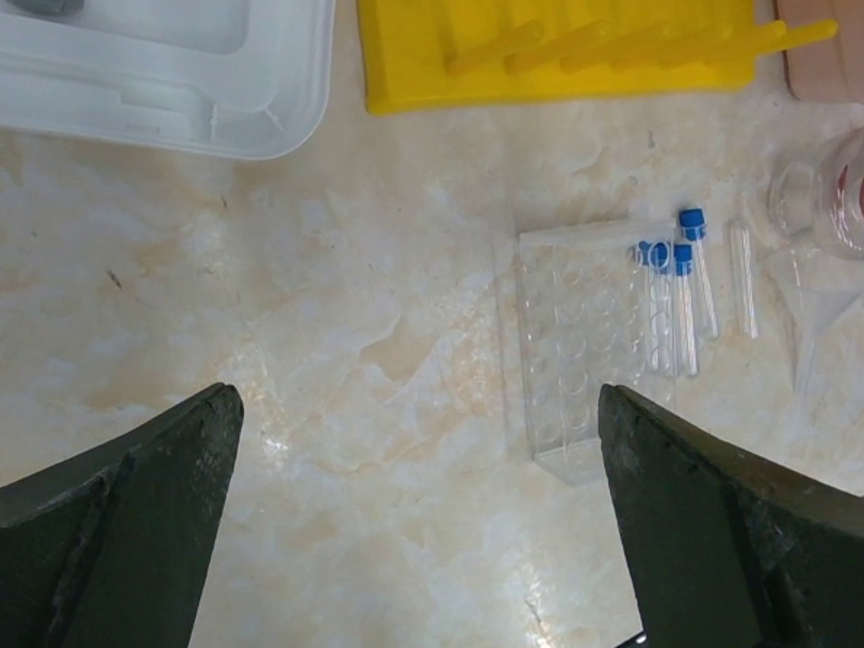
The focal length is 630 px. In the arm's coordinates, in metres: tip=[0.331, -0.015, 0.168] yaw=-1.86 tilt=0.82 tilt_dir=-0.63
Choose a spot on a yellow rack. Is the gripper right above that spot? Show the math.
Yellow rack: pixel (477, 38)
Where the gripper would land: (305, 327)
Gap right in the picture ≈ 0.080 m
Gap up in the picture ≈ 0.133 m
Picture right, in the arm's axes = (cos(yaw), sin(yaw)) = (cos(-1.86), sin(-1.86)) = (-0.285, -0.958)
Picture up, in the arm's axes = (-sin(yaw), cos(yaw)) = (0.958, -0.285)
Move = gap right × picture right + gap up × picture up = 0.080 × (-0.285, -0.958) + 0.133 × (0.958, -0.285) = (0.105, -0.115) m
Target = tip + move = (0.331, -0.015) + (0.105, -0.115) = (0.436, -0.130) m
Length of the move = √(0.105² + (-0.115)²) = 0.156 m
Lined up (within 0.02 m)? 0.156 ≥ 0.02, so no
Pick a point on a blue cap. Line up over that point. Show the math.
Blue cap: pixel (690, 218)
Where the gripper would land: (305, 327)
Gap right in the picture ≈ 0.227 m
Gap up in the picture ≈ 0.054 m
Picture right, in the arm's axes = (cos(yaw), sin(yaw)) = (cos(-1.86), sin(-1.86)) = (-0.285, -0.958)
Picture up, in the arm's axes = (-sin(yaw), cos(yaw)) = (0.958, -0.285)
Move = gap right × picture right + gap up × picture up = 0.227 × (-0.285, -0.958) + 0.054 × (0.958, -0.285) = (-0.013, -0.233) m
Target = tip + move = (0.331, -0.015) + (-0.013, -0.233) = (0.318, -0.248) m
Length of the move = √((-0.013)² + (-0.233)²) = 0.233 m
Lined up before the move (within 0.02 m)? 0.233 ≥ 0.02, so no
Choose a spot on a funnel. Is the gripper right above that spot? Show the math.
Funnel: pixel (824, 281)
Where the gripper would land: (305, 327)
Gap right in the picture ≈ 0.361 m
Gap up in the picture ≈ 0.015 m
Picture right, in the arm's axes = (cos(yaw), sin(yaw)) = (cos(-1.86), sin(-1.86)) = (-0.285, -0.958)
Picture up, in the arm's axes = (-sin(yaw), cos(yaw)) = (0.958, -0.285)
Move = gap right × picture right + gap up × picture up = 0.361 × (-0.285, -0.958) + 0.015 × (0.958, -0.285) = (-0.089, -0.350) m
Target = tip + move = (0.331, -0.015) + (-0.089, -0.350) = (0.242, -0.365) m
Length of the move = √((-0.089)² + (-0.350)²) = 0.361 m
Lined up (within 0.02 m)? 0.361 ≥ 0.02, so no
